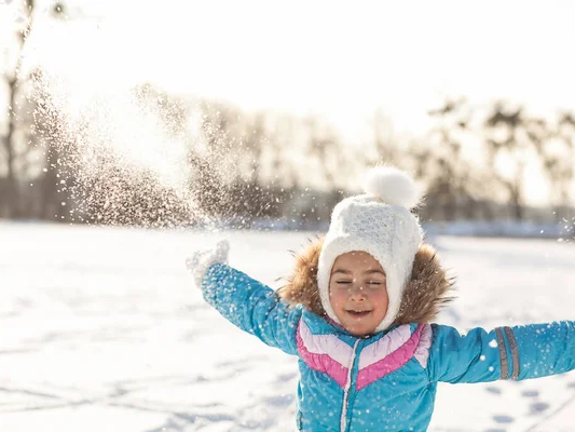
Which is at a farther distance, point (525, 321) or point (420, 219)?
point (525, 321)

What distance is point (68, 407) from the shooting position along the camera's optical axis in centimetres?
278

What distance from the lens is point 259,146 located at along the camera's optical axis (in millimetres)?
16880

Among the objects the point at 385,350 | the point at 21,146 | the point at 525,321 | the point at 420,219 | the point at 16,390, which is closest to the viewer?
the point at 385,350

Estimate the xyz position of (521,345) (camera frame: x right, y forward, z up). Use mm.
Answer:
(731, 1993, -402)

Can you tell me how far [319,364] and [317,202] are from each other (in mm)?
17152

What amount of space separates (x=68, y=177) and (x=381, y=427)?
2422 mm

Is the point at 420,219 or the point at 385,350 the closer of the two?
the point at 385,350

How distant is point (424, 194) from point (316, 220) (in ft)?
57.0

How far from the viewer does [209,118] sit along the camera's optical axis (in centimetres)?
558

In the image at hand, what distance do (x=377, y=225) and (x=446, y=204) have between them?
91.2 ft

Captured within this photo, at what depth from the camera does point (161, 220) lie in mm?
3457

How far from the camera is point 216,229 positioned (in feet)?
10.5

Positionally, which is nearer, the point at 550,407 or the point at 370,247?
the point at 370,247

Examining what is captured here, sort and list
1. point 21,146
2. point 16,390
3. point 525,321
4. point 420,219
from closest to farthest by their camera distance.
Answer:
point 420,219 < point 16,390 < point 525,321 < point 21,146

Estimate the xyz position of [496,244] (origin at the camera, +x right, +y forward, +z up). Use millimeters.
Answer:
(5719, 17451, -781)

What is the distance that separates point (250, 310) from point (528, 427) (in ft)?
4.93

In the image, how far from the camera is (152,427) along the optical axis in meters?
2.61

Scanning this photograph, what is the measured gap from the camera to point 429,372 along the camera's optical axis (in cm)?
204

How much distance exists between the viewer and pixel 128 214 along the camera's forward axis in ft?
11.1

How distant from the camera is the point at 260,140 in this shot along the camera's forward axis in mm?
16958

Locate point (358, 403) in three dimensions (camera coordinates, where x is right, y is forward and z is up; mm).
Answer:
(222, 1994, -584)

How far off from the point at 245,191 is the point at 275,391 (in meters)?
7.78
